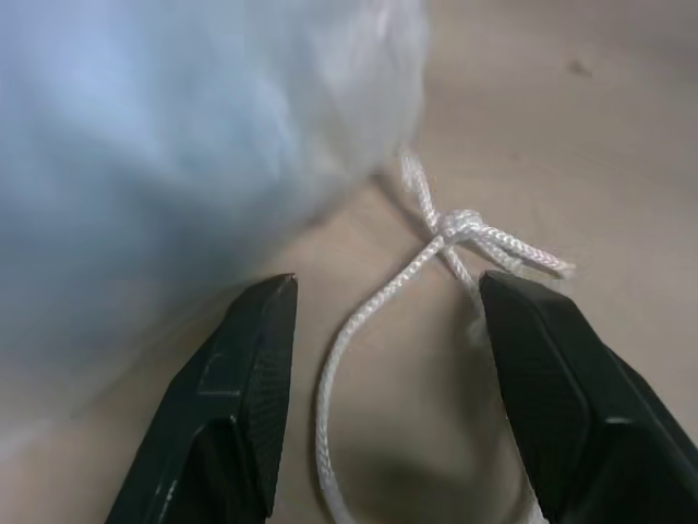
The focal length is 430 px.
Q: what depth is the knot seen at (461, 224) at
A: ~10.8 centimeters.
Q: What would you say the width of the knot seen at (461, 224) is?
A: ~1.1 centimeters.
